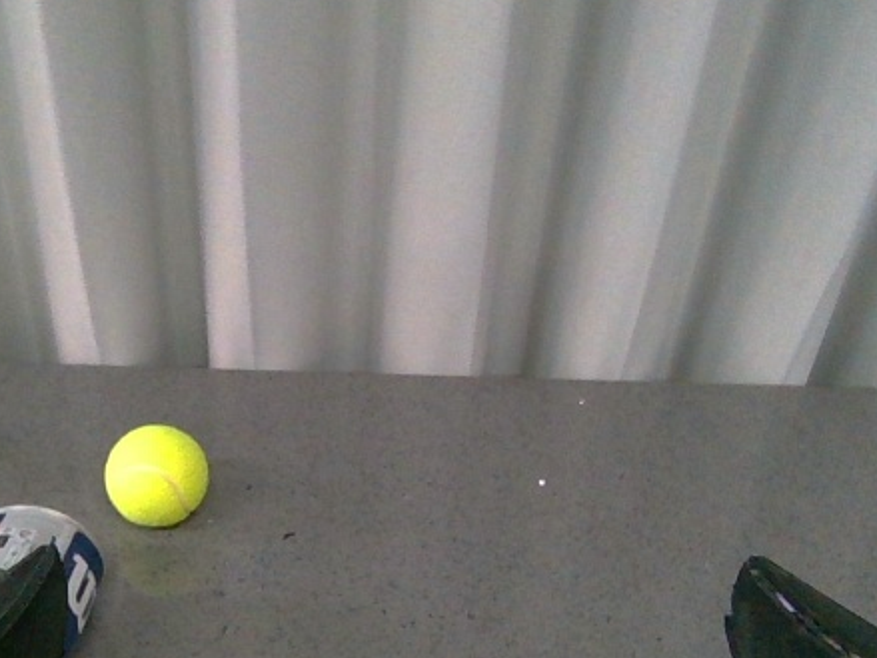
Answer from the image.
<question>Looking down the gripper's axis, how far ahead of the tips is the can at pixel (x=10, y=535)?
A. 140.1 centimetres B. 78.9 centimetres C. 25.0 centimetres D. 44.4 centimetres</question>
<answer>C</answer>
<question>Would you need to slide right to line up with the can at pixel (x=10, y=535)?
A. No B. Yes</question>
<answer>A</answer>
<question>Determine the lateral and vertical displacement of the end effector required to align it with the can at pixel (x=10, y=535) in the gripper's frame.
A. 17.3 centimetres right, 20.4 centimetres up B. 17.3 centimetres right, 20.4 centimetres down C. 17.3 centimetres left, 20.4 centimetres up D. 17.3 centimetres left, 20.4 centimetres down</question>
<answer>D</answer>
